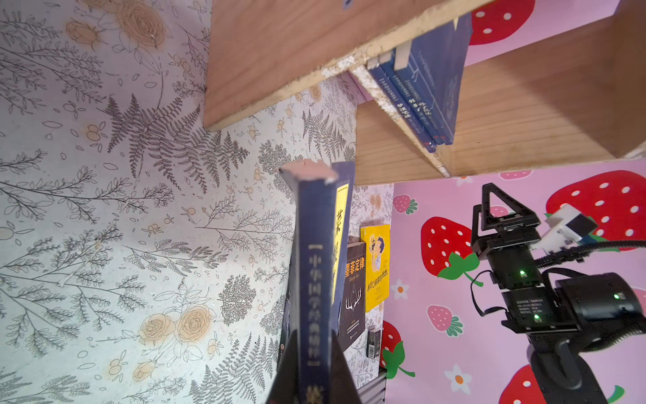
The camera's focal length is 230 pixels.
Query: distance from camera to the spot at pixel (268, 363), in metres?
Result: Approximately 0.356 m.
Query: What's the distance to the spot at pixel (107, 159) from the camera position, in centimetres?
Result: Approximately 21.3 cm.
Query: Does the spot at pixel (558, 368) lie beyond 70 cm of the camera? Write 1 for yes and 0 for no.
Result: 0
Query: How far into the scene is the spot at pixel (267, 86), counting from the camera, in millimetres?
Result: Approximately 202 mm.
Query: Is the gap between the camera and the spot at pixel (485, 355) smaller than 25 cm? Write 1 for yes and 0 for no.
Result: 0
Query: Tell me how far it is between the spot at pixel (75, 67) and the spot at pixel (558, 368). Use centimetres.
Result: Approximately 60.0 cm.
